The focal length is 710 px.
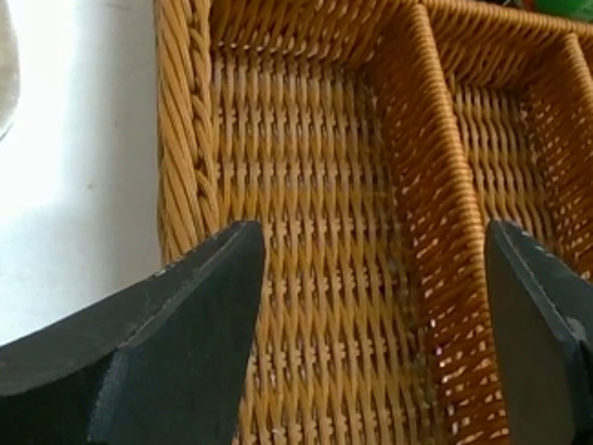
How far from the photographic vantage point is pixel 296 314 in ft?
0.890

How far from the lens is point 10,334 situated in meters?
0.249

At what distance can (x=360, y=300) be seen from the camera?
28.2 cm

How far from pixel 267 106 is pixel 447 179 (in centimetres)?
8.9

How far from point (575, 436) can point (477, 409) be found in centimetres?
18.2

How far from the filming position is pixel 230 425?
13.1cm

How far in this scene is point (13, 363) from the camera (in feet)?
0.268

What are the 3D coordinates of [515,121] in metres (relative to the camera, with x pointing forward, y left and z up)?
(0.353, -0.113, 0.052)

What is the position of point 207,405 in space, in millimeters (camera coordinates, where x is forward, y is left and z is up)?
(116, 13, -28)

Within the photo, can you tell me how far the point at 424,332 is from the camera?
11.10 inches

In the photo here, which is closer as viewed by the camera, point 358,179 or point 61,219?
point 61,219

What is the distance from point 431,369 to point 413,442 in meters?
0.028

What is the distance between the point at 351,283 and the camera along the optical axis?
11.18 inches

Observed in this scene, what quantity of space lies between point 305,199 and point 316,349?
61 millimetres

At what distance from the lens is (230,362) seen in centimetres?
13.0

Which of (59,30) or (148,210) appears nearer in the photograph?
(148,210)

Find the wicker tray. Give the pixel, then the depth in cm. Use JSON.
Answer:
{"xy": [190, 39], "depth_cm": 24.8}

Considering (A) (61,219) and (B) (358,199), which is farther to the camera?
(B) (358,199)
